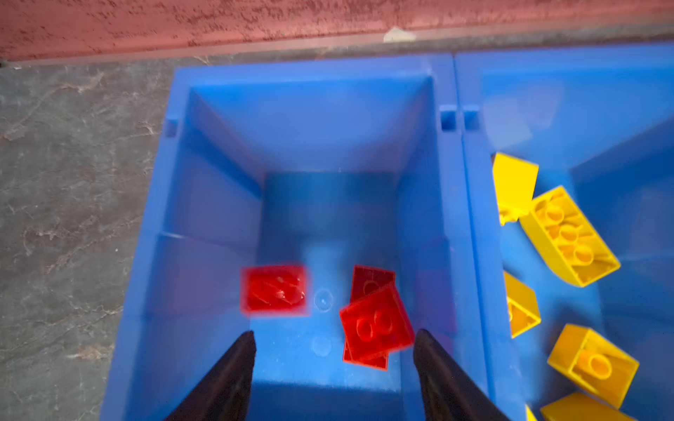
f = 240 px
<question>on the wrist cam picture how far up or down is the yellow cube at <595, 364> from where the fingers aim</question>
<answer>6.9 centimeters down</answer>
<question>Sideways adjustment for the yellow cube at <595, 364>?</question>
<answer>17.4 centimeters to the right</answer>
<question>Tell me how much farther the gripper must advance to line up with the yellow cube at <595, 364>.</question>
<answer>3.3 centimeters</answer>
